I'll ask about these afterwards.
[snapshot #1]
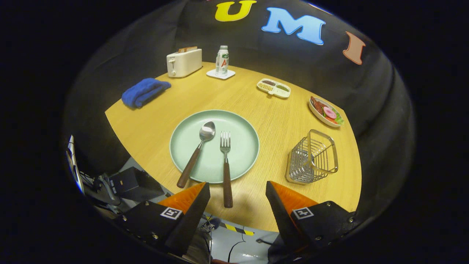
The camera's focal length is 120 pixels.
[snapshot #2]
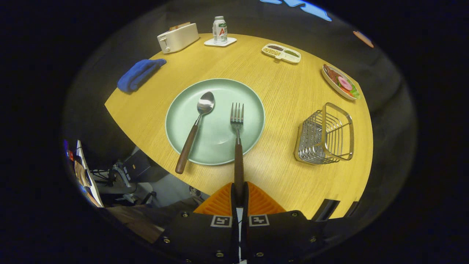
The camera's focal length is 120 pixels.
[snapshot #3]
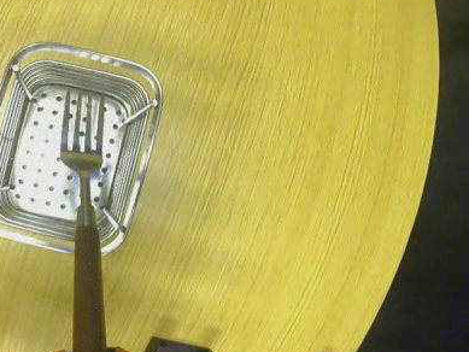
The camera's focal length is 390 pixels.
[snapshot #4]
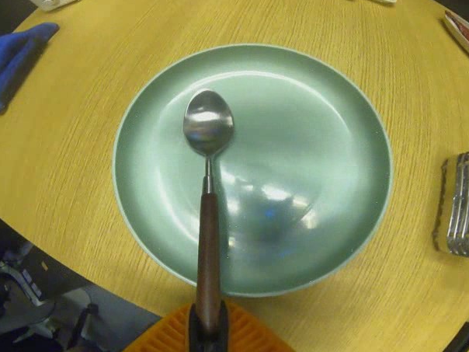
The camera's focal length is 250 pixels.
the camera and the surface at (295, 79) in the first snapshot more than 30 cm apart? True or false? True
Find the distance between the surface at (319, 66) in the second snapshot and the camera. Approximately 36.7 cm
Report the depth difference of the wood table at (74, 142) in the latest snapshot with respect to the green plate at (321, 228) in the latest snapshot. Approximately 4.3 cm
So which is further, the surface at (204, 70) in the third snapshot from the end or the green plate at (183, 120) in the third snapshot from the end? The surface at (204, 70) in the third snapshot from the end
